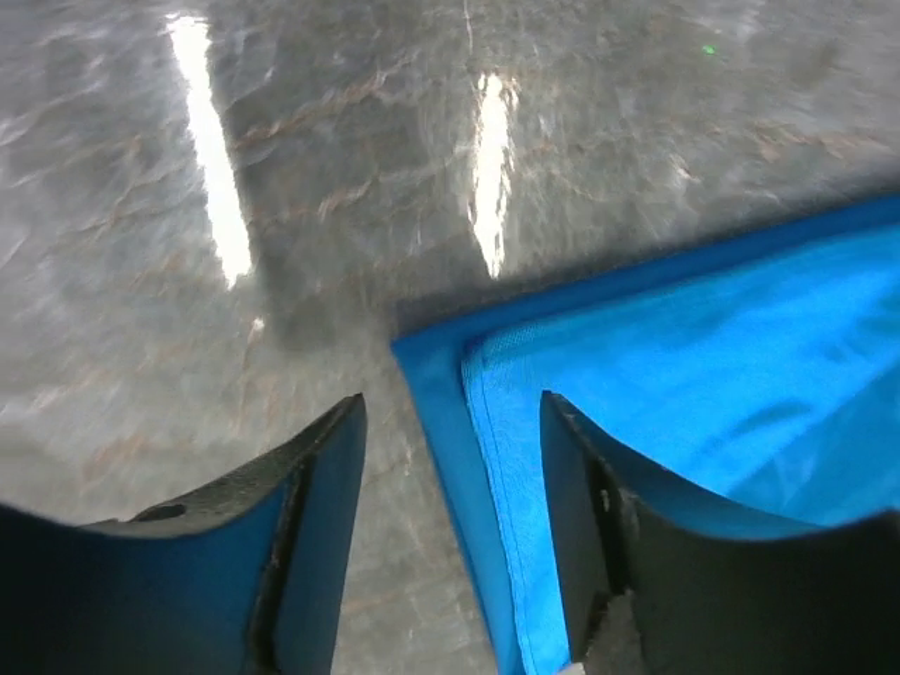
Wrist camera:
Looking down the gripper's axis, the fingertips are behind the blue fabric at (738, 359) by 4.2 cm.
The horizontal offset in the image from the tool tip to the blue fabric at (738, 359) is 10.5 cm right.
